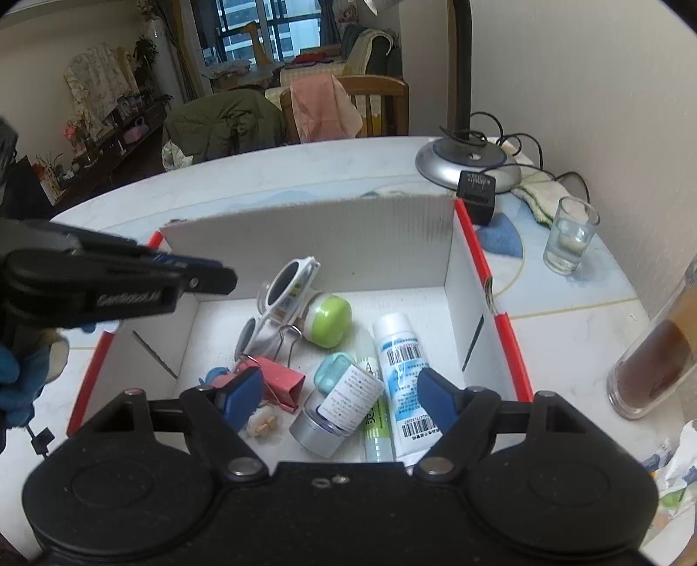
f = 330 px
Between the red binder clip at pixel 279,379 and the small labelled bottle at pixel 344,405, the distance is 6.3 cm.
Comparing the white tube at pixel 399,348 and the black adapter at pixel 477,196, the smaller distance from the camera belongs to the white tube.
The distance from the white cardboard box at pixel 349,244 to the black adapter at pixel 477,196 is 19.5 cm.
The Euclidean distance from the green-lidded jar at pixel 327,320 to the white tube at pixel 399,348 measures 6.3 cm.
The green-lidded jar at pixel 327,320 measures 4.3 cm across.
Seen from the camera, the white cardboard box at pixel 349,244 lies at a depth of 29.2 cm.
